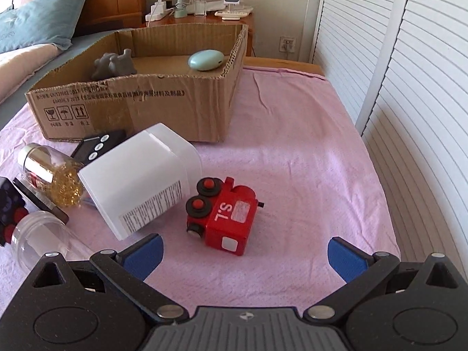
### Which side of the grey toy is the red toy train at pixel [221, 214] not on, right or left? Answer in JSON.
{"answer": "left"}

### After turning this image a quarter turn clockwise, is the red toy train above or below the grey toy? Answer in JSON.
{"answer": "below"}

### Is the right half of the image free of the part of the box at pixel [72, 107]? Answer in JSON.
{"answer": "yes"}

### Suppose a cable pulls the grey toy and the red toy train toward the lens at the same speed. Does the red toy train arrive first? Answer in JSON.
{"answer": "yes"}

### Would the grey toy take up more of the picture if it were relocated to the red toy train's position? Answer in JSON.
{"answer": "yes"}

